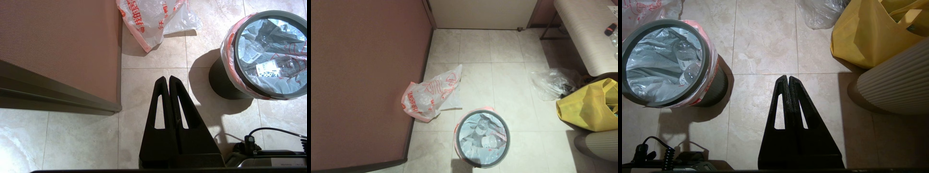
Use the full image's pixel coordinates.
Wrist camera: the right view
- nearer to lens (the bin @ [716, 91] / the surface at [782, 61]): the bin @ [716, 91]
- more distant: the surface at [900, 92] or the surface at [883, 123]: the surface at [883, 123]
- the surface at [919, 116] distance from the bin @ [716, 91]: 34 in
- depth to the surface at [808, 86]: 27 in
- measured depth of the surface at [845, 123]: 25 in
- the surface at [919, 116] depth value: 25 in
